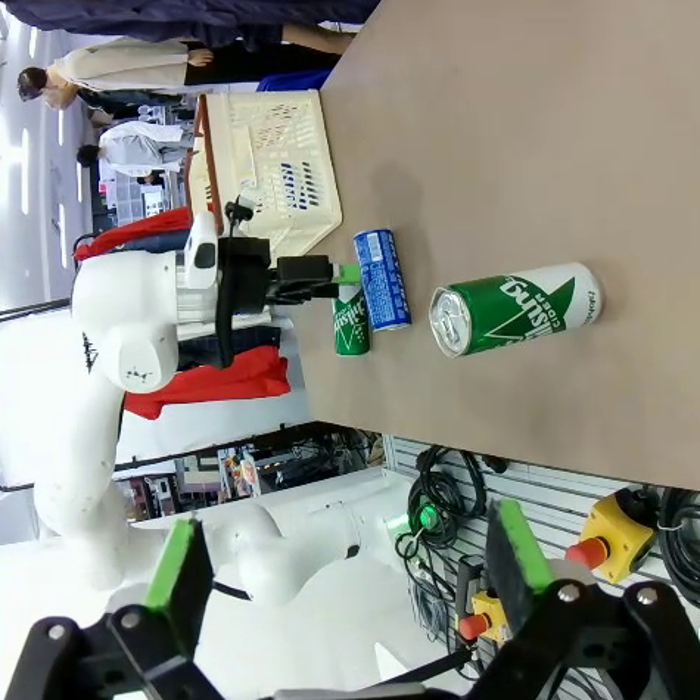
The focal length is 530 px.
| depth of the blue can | 678 millimetres |
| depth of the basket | 806 millimetres |
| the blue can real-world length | 133 millimetres |
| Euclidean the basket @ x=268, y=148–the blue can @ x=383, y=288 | 333 millimetres |
